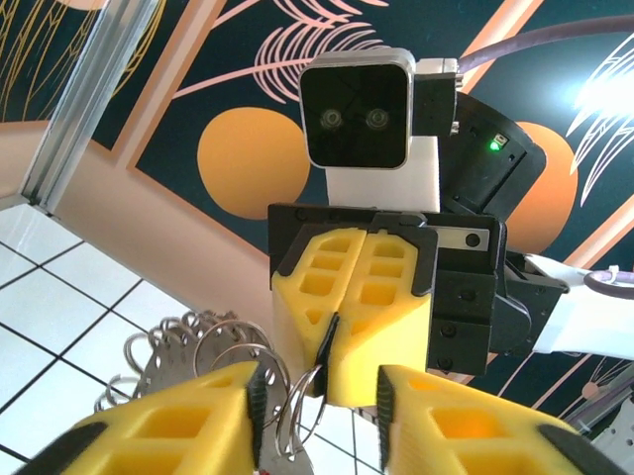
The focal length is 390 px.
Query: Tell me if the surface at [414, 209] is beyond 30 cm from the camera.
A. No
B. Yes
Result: A
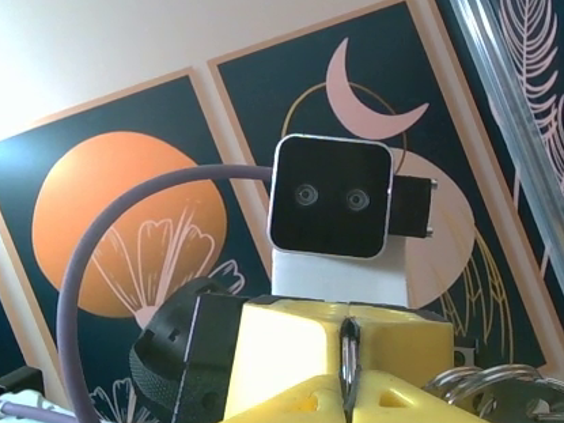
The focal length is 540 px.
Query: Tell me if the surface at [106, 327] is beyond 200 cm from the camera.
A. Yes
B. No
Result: B
